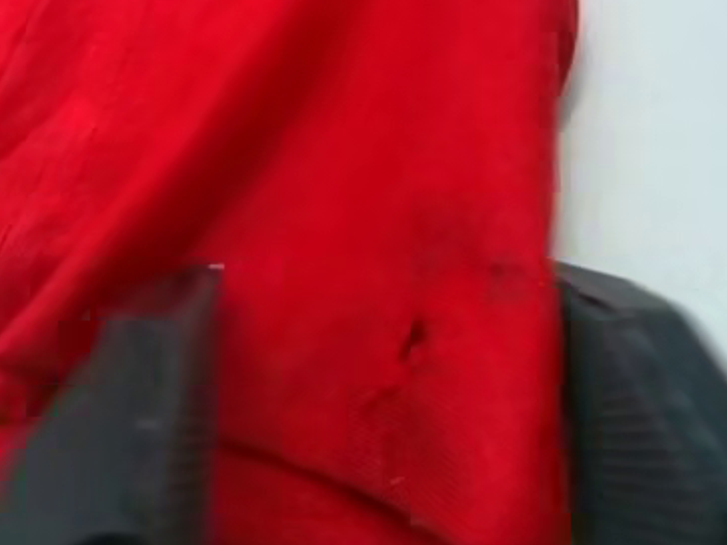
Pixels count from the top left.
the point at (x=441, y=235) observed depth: 9.0 cm
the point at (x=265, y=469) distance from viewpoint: 8.9 cm
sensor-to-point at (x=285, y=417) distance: 8.6 cm
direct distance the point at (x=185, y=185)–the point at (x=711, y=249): 6.7 cm
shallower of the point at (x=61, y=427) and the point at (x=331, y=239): the point at (x=61, y=427)
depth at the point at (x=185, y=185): 9.4 cm
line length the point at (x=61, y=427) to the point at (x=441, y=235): 4.6 cm
